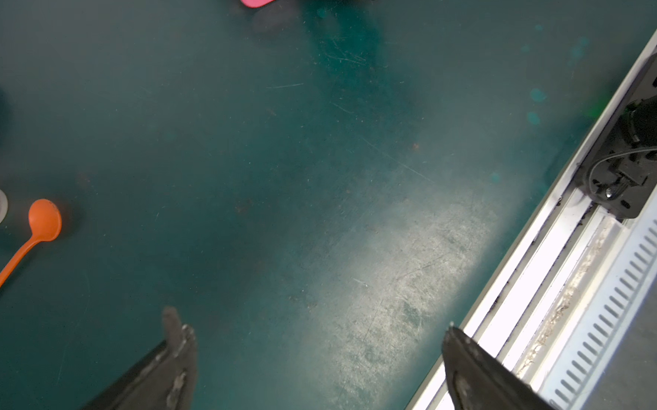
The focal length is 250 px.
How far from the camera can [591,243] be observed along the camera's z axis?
0.927 feet

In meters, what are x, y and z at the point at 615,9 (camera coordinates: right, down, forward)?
(0.362, -0.230, 0.322)

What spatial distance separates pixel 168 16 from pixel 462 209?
42.0 cm

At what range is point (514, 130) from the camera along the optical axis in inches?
11.75

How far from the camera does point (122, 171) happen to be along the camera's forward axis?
0.914 feet

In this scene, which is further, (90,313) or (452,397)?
(90,313)

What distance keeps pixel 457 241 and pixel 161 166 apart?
342mm

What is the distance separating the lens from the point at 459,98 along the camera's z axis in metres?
0.301

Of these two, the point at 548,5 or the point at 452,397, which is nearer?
the point at 452,397

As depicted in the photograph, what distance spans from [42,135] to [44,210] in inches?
3.73

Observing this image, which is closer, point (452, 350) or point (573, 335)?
point (452, 350)

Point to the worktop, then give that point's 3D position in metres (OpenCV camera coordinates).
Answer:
(314, 138), at (-0.016, -0.073, 0.289)

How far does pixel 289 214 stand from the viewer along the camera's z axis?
277 mm

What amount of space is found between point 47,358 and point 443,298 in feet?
1.380

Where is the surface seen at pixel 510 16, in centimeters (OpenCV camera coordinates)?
(22.8, -22.2, 31.7)

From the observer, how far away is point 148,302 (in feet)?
0.863

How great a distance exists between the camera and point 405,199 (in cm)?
28.4

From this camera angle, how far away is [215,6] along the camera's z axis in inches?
12.10
